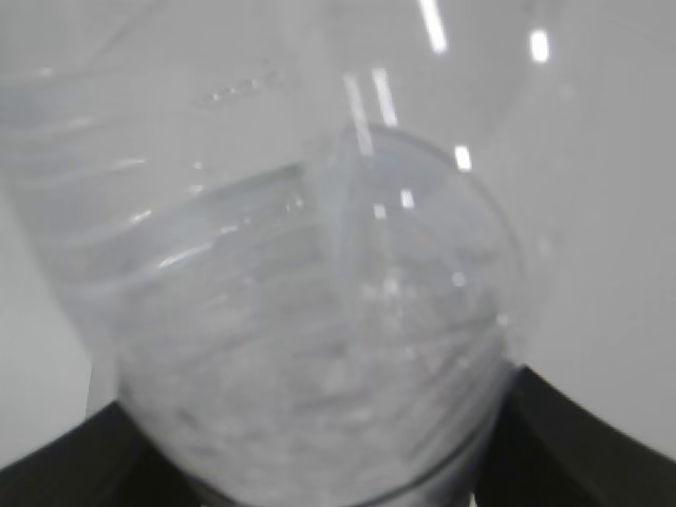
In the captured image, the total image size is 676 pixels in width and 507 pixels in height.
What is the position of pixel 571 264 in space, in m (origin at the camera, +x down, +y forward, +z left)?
(0.017, 0.296, -0.132)

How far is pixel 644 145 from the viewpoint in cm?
28.4

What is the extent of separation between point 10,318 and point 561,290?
0.345m

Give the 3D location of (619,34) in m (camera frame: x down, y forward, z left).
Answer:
(-0.110, 0.287, -0.153)

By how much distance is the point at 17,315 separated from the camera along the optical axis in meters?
0.347

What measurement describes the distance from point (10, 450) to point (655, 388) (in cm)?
38.0

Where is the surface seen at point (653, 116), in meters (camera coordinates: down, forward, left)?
(-0.064, 0.283, -0.169)

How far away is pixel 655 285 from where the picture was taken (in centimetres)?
28.1

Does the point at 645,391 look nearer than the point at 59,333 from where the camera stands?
Yes

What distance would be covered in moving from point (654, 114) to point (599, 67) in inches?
1.57

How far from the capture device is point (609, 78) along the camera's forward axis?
0.289 meters

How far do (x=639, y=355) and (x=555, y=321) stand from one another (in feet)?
0.147

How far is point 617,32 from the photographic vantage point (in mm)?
287

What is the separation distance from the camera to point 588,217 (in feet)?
0.959

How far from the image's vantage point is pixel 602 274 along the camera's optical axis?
0.289 m

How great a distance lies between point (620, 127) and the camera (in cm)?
28.7

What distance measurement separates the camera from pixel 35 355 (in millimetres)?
359

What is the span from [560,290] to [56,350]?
13.68 inches

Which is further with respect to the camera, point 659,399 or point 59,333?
point 59,333

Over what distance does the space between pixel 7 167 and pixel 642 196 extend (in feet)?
1.282
